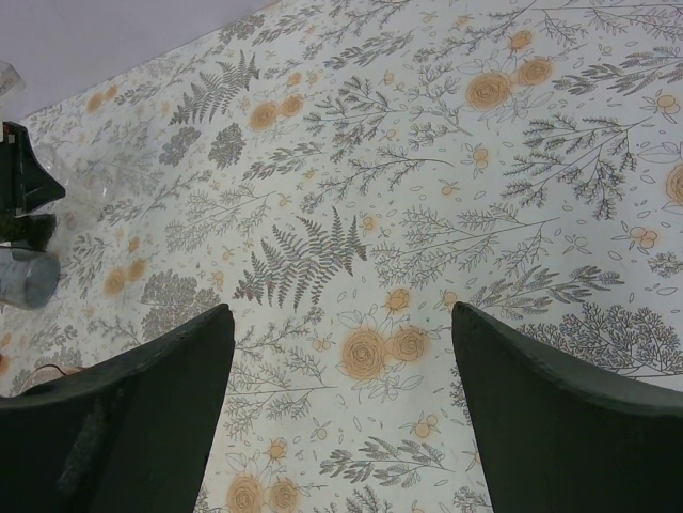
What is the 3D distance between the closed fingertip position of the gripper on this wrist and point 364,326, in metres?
0.23

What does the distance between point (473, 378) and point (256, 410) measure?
31.5 cm

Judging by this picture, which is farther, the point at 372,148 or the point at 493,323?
the point at 372,148

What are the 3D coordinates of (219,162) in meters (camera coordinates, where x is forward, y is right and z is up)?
(0.517, -0.157, 0.121)

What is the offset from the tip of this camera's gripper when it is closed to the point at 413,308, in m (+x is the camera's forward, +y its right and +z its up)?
(0.207, 0.059, -0.021)

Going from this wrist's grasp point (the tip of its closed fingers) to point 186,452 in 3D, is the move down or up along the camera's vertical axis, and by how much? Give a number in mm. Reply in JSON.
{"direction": "down", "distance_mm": 29}

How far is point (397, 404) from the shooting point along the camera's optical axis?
34.0 centimetres

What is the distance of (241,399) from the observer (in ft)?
1.33

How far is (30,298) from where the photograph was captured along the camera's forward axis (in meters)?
0.59

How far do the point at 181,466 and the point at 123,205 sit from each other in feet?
1.85

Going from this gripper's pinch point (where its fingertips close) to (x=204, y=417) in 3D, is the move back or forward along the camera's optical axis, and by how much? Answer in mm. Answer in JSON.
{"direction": "back", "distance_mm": 32}

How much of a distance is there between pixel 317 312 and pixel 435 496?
180 millimetres

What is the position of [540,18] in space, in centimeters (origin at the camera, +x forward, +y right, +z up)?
(38.0, 17.9, 22.3)

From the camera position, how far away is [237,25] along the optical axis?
58.3 centimetres

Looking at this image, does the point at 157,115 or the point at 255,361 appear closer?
the point at 255,361

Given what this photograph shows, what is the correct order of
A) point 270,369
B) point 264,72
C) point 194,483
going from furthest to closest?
1. point 264,72
2. point 270,369
3. point 194,483

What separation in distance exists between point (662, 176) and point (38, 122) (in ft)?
3.12

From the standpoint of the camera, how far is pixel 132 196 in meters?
0.58

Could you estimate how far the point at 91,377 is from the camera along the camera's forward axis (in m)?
0.08

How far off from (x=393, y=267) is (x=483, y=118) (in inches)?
6.24

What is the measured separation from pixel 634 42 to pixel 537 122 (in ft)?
0.31

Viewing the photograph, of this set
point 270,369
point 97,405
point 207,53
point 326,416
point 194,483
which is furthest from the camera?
point 207,53

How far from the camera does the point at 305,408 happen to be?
374 millimetres

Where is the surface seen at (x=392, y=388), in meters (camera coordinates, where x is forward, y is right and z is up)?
(0.345, 0.038, -0.105)

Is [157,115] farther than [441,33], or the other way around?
[157,115]

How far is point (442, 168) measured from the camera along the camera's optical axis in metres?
0.38

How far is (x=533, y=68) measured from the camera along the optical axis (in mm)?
370
